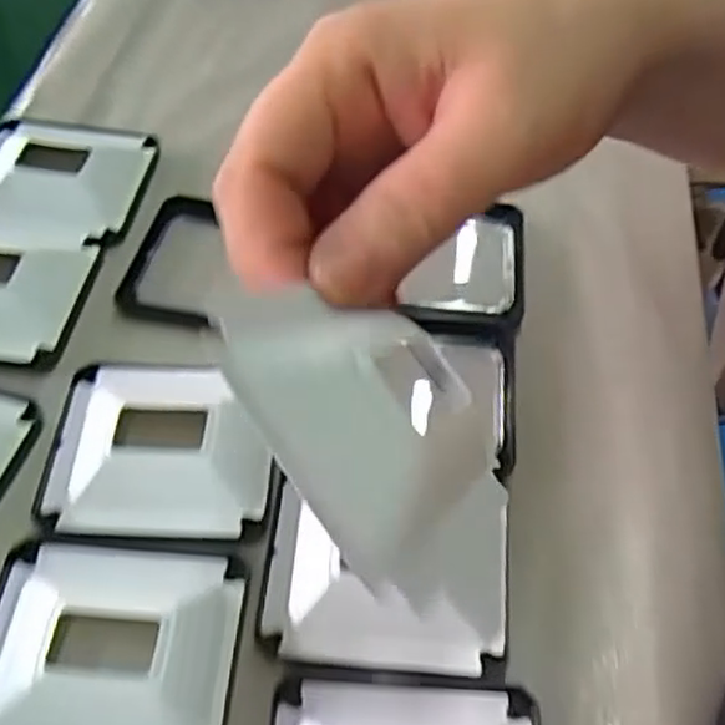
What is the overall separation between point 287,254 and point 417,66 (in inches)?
2.05

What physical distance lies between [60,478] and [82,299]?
8.2 cm

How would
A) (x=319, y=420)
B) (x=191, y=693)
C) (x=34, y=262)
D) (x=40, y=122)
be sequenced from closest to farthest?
(x=319, y=420), (x=191, y=693), (x=34, y=262), (x=40, y=122)

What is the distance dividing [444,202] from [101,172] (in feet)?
0.80

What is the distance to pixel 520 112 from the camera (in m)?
0.18

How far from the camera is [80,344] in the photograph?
13.24 inches

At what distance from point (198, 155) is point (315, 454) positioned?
29.6 centimetres

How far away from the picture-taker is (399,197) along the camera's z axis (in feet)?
0.59

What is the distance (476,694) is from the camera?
0.27 meters

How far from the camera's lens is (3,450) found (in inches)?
12.05

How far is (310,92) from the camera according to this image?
181mm

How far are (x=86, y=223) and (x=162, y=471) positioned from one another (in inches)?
5.29

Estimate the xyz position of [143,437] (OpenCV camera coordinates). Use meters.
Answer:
(-0.076, 0.026, 0.297)

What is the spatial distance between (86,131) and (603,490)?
28.0 centimetres

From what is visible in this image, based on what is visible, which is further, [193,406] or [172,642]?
[193,406]

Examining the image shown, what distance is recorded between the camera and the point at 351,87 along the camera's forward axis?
184 mm

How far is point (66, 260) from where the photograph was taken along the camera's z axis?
0.35 meters

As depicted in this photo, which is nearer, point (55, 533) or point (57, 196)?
point (55, 533)

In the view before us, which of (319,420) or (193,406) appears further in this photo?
(193,406)

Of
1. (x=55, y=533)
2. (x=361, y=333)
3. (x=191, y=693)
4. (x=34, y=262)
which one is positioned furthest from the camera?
(x=34, y=262)

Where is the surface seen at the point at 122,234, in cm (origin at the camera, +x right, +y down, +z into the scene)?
(-10.6, -5.7, 37.1)

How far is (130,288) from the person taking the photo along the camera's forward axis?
0.36 m

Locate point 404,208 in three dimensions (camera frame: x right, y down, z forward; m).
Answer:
(0.009, -0.033, 0.179)
